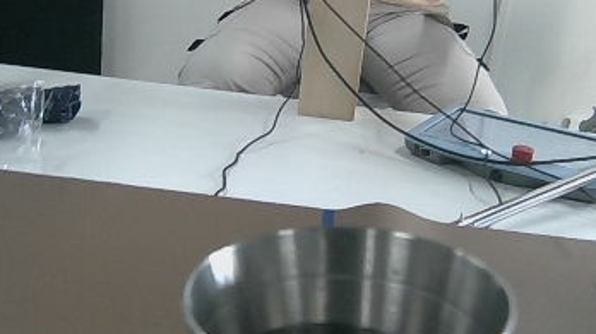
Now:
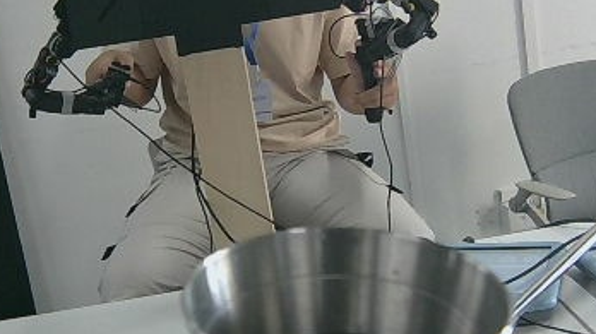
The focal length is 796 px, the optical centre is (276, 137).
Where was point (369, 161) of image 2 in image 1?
[463, 34]
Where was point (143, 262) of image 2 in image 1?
[226, 62]
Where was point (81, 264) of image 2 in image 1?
[151, 71]
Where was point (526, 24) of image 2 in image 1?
out of view
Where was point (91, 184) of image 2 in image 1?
out of view
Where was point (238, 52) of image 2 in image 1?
out of view
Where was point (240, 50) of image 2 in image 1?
out of view
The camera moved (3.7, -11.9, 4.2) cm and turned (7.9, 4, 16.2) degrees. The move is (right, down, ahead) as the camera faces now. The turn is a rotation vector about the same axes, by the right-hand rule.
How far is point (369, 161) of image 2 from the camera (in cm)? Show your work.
Match in image 1: (463, 34)
Lens distortion: small
With the camera's turn undone = (463, 34) rotated by (-7.9, -4, -16.2) degrees = (384, 104)
Shift in y = 104 − 161 = -57 px
Pixels from centre = 104 − 137 = -33 px
Depth = (focal length × move down − pixels from centre × move ahead) ÷ shift = (796 × (-11.9) − (-33) × 4.2) ÷ (-57) = (-9472.4 − (-138.6)) ÷ (-57) = -9333.8 ÷ (-57) = 163.8 cm
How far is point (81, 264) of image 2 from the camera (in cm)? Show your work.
Match in image 1: (151, 71)
Lens distortion: small
With the camera's turn undone = (151, 71) rotated by (-7.9, -4, -16.2) degrees = (96, 225)
Shift in y = 225 − 264 = -39 px
Pixels from centre = 225 − 137 = 88 px
Depth = (focal length × move down − pixels from centre × move ahead) ÷ shift = (796 × (-11.9) − 88 × 4.2) ÷ (-39) = (-9472.4 − 369.6) ÷ (-39) = -9842 ÷ (-39) = 252.4 cm
